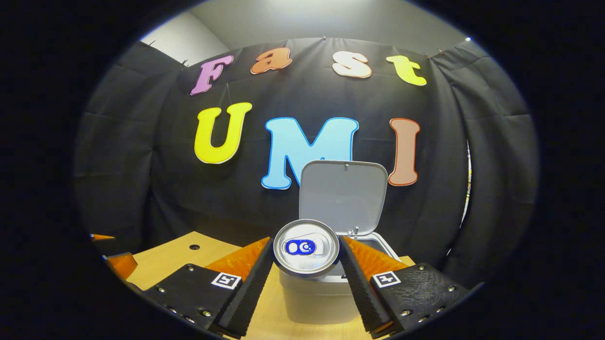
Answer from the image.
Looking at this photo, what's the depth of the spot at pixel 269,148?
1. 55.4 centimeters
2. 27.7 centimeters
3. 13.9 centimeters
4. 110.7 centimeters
1
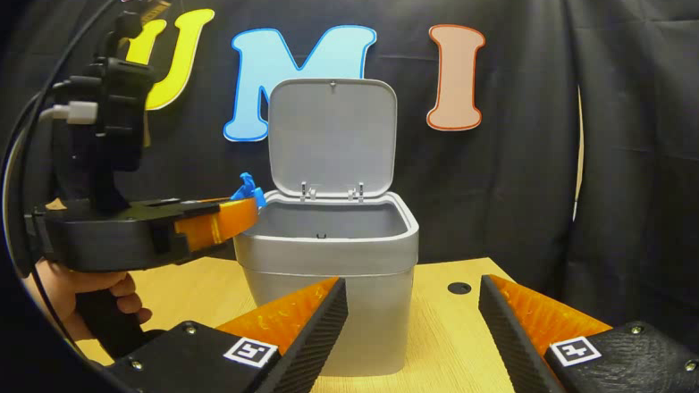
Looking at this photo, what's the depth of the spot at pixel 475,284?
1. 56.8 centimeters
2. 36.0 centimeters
1
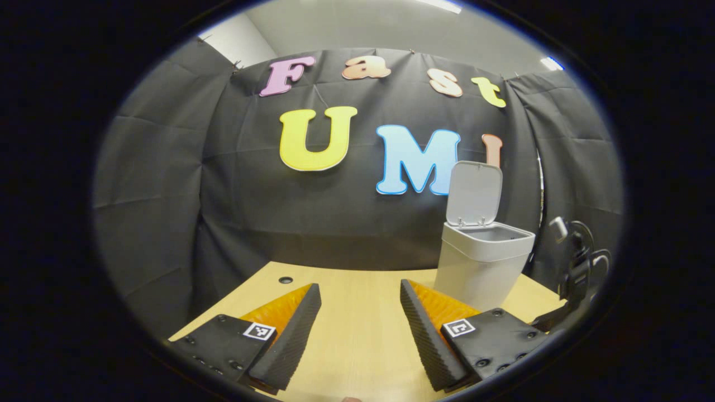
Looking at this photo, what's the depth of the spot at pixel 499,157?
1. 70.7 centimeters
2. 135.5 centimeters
1
